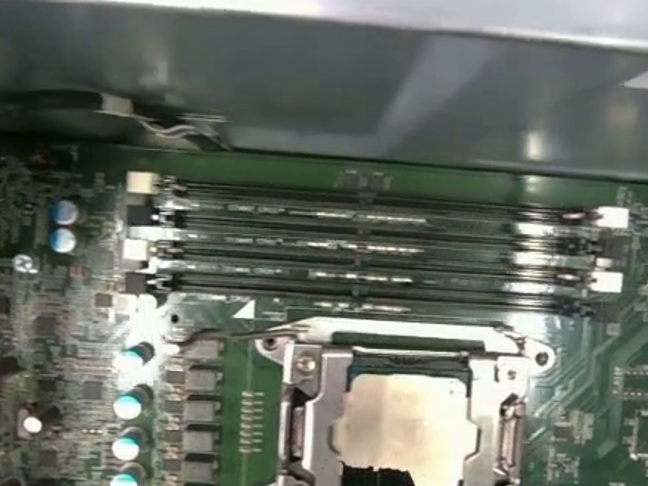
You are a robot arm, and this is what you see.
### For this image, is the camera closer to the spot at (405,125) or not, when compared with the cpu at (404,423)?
yes

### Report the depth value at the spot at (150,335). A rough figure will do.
8 inches

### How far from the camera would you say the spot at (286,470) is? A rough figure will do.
8 inches

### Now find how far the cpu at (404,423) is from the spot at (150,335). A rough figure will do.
4 inches

